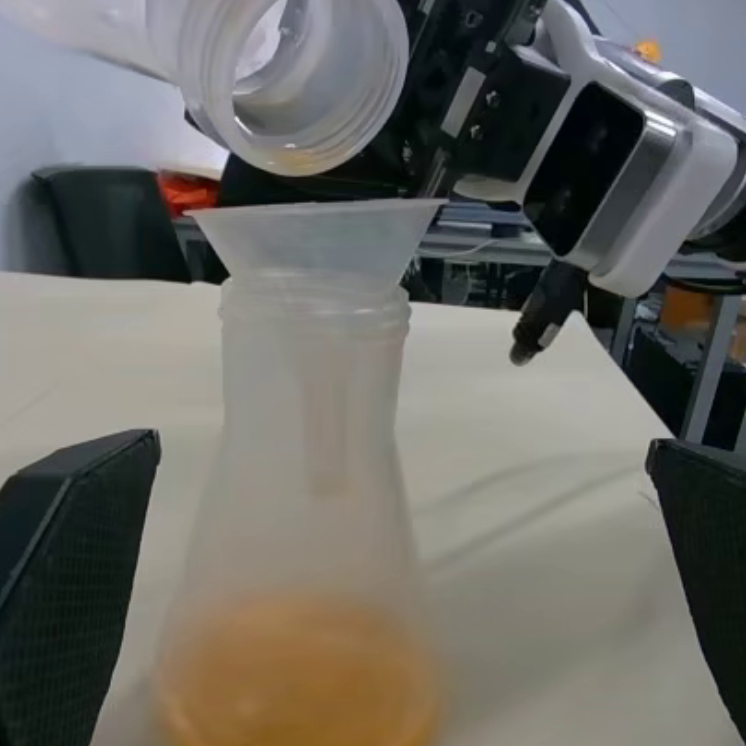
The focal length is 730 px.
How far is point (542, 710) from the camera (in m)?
0.230
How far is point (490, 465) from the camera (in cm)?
40.4
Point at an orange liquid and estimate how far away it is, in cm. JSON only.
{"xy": [256, 722], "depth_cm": 21.7}
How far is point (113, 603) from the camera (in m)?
0.082
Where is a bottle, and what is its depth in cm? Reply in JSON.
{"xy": [286, 59], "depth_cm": 16.1}
